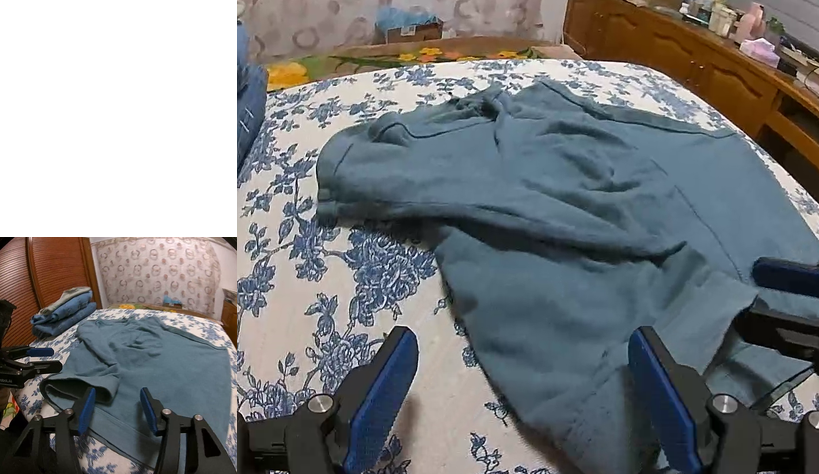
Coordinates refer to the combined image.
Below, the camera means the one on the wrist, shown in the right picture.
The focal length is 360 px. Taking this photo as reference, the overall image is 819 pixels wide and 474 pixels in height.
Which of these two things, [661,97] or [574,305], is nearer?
[574,305]

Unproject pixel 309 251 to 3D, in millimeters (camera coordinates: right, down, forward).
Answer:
(-119, 7, 167)

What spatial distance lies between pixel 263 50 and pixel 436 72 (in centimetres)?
187.4

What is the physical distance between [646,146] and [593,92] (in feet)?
0.378

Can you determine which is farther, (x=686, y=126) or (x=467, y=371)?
(x=686, y=126)

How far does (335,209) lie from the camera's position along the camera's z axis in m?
0.180

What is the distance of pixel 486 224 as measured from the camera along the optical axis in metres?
0.179

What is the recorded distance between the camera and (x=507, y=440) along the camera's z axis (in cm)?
12.3

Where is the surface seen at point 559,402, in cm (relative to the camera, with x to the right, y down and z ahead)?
(1.2, 6.2, 12.3)

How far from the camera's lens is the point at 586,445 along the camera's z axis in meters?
0.109

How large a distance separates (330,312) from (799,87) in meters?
1.616

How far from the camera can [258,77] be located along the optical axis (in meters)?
0.243

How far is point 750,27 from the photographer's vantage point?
1.179 metres

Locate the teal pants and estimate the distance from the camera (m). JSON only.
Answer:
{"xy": [566, 226], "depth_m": 0.181}

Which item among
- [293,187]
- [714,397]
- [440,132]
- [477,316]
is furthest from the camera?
[440,132]

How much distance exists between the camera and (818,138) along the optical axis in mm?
918

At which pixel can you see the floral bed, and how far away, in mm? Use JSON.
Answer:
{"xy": [290, 319], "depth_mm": 139}

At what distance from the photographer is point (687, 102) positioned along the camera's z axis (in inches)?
15.52

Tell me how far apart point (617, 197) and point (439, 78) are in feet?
0.774
